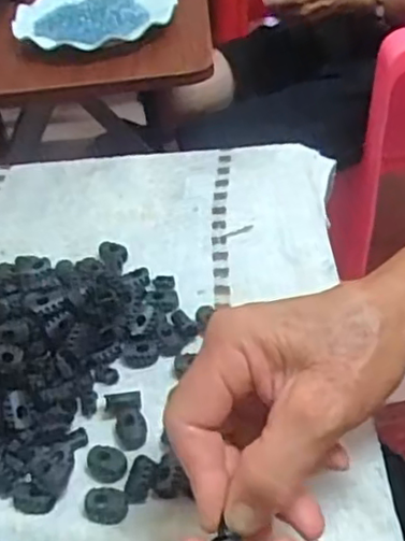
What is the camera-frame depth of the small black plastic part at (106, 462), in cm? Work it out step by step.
Edges: (86, 464), (127, 464)
Physical size across the view ≈ 2.2 cm
Apparent size = 127 − 86 = 41 px
Focal length ≈ 660 px
Distance = focal length × physical size ÷ apparent size = 660 × 2.2 ÷ 41 = 35.4 cm
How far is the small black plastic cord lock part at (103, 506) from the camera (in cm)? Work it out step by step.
Edges: (84, 506), (128, 506)
Physical size across the view ≈ 2.3 cm
Apparent size = 128 − 84 = 44 px
Distance = focal length × physical size ÷ apparent size = 660 × 2.3 ÷ 44 = 34.5 cm
